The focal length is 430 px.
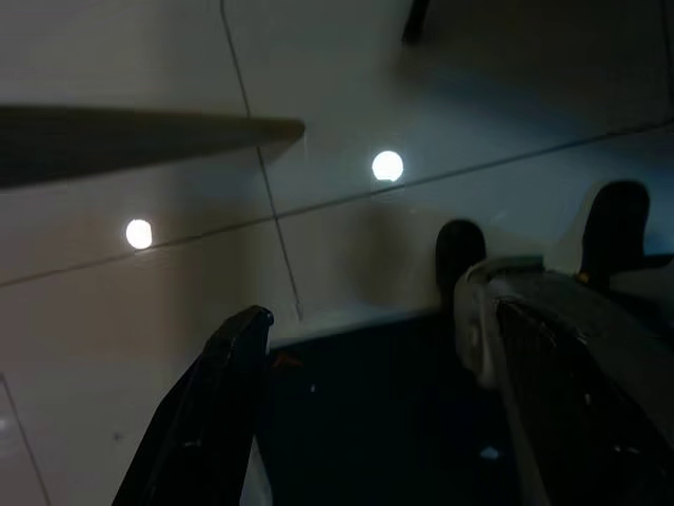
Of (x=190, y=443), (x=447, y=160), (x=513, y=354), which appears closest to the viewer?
(x=190, y=443)

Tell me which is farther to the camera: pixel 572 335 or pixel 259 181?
pixel 259 181

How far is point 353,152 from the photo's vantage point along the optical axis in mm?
640

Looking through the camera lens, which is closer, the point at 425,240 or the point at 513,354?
the point at 513,354

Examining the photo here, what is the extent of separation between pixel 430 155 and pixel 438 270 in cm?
17.1

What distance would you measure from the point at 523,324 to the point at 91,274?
0.787m

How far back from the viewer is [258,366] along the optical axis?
0.099 m

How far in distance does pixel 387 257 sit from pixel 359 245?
46 millimetres

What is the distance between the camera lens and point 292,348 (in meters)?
0.694

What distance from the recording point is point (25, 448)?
80.1 cm

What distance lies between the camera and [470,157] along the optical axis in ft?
2.053

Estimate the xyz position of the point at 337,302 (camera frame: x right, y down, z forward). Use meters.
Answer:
(-0.005, 0.078, 0.678)

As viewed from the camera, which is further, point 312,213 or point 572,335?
point 312,213

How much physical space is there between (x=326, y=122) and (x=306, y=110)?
0.035m

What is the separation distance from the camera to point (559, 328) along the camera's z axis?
0.295 feet

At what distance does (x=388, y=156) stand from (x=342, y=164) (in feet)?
0.225

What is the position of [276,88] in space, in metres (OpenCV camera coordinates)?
(-0.094, -0.243, 0.632)

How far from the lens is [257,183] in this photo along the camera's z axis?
667 mm

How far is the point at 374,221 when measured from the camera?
657 mm

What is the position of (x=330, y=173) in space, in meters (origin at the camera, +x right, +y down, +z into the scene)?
(-0.016, -0.120, 0.651)

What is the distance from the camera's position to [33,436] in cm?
78.5

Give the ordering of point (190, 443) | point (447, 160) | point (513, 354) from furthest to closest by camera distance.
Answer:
1. point (447, 160)
2. point (513, 354)
3. point (190, 443)

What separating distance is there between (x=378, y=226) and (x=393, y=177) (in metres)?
0.076
